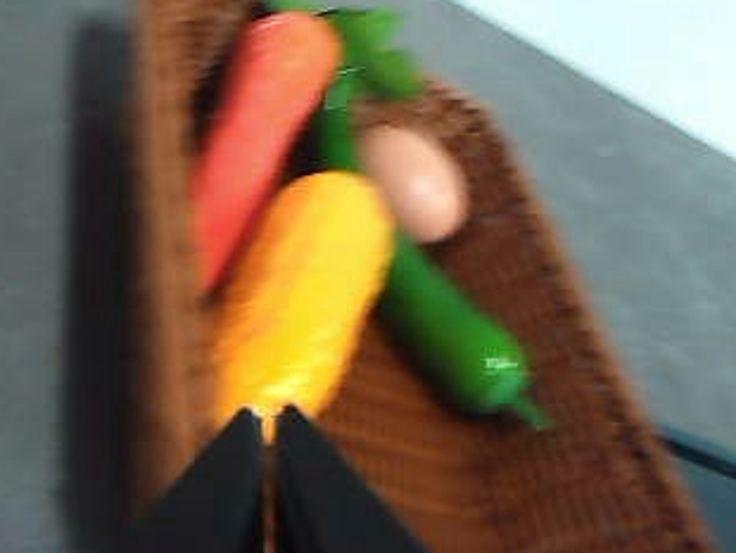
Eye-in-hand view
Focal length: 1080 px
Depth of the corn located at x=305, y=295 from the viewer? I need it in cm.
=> 32.6
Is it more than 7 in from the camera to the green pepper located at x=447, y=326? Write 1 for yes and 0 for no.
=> 1
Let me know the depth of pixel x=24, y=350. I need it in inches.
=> 12.6
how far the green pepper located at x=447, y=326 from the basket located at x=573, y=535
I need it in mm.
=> 82
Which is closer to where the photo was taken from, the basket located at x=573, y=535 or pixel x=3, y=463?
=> pixel x=3, y=463
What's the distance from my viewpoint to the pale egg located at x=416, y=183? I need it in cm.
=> 45.7
